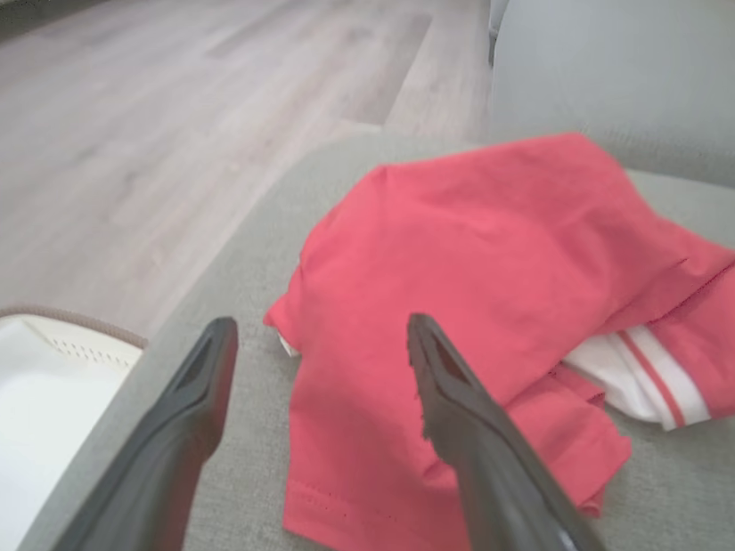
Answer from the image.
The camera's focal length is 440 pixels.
Out of pixel column 418, row 5 and pixel column 489, row 474, closest to the camera is pixel column 489, row 474.
As for pixel column 12, row 438 and pixel column 231, row 41, the farther away is pixel column 231, row 41.
Judging by eye, pixel column 625, row 205 is 20.1 centimetres from the camera.
Pixel column 443, row 212 sits 21.4 centimetres from the camera.
From where the picture was taken, pixel column 551, row 428 is about 16.1 centimetres away.
